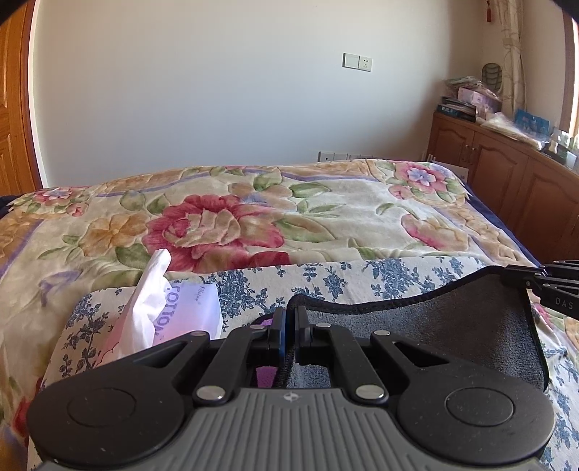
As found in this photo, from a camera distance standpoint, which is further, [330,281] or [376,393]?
[330,281]

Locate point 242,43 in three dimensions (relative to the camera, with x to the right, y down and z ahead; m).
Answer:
(-0.253, -1.039, 1.037)

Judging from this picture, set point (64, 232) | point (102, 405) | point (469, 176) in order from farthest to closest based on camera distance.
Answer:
point (469, 176), point (64, 232), point (102, 405)

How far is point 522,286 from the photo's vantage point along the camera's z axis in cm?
20.3

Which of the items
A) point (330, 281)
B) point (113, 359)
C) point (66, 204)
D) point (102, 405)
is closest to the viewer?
point (102, 405)

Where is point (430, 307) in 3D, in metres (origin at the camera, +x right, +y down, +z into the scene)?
(0.124, 0.051, 0.218)

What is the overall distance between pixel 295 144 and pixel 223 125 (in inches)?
16.14

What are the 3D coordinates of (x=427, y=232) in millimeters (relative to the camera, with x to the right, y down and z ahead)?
(281, -39, 512)

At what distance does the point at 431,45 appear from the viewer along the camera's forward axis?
3.722 feet

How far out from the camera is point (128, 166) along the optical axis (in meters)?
1.269

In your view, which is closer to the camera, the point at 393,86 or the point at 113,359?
the point at 113,359

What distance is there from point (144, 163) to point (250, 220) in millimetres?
1164

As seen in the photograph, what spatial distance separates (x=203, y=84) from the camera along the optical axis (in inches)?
44.34

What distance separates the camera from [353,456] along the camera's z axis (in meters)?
0.040

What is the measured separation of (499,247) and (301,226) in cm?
46.3

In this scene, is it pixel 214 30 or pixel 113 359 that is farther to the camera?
pixel 214 30

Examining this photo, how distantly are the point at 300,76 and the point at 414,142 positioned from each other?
2.745 feet

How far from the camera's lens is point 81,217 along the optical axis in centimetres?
47.6

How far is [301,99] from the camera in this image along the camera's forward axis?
1277 millimetres

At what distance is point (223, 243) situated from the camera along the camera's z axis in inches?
17.85

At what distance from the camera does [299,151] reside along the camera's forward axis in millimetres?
1449

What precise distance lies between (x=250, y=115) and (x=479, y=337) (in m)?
1.400

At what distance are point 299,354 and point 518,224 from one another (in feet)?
4.490
